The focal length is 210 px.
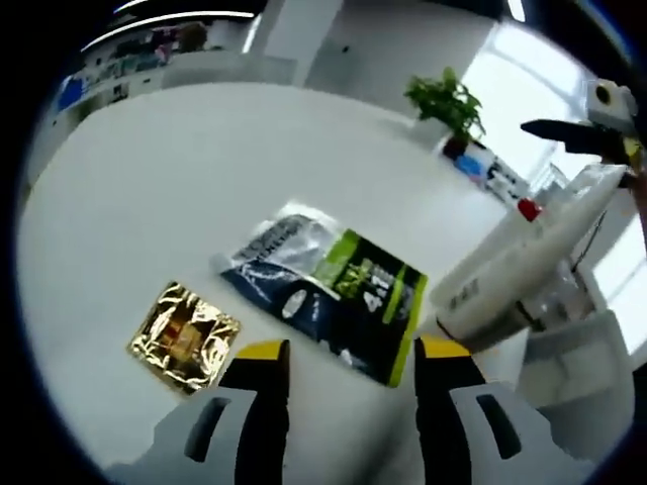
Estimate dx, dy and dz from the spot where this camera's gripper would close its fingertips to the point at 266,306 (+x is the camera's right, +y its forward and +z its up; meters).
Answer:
(-0.050, 0.008, 0.012)

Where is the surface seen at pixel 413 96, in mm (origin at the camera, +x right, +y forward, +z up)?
(288, 700, 638)

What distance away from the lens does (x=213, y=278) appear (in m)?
0.13

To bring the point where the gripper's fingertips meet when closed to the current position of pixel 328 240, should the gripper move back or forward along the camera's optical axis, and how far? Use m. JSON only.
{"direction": "forward", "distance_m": 0.069}

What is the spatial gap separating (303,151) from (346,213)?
0.484 feet

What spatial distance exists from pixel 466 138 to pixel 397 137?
0.38 meters

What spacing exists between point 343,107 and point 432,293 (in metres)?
0.77

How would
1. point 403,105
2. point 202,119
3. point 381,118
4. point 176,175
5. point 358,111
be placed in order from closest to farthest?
point 176,175 → point 202,119 → point 358,111 → point 381,118 → point 403,105

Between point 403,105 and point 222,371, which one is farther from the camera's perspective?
point 403,105

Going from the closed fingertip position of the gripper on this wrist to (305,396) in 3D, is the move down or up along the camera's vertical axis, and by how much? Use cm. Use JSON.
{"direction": "down", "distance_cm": 3.8}

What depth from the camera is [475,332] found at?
0.400ft

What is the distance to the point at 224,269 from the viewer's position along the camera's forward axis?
13.7 cm

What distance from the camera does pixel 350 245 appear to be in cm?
19.9

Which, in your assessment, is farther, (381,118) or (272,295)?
(381,118)

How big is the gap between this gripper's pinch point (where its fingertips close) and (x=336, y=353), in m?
0.02

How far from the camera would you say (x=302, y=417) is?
3.72 inches

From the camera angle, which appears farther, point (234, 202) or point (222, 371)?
point (234, 202)

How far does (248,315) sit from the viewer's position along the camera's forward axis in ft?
0.41

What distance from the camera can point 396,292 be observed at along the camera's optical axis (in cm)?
18.1

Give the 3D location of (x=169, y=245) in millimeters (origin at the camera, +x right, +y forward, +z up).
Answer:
(-140, 128, 3)

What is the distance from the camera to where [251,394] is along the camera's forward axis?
0.06 meters

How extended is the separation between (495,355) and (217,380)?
0.26m

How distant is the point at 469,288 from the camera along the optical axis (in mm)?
120

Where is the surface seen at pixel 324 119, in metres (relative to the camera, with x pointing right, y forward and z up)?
(-0.054, 0.472, 0.327)

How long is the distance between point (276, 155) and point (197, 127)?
0.571 ft

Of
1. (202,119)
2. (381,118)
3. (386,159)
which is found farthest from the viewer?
(381,118)

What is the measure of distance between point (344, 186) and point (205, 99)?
19.37 inches
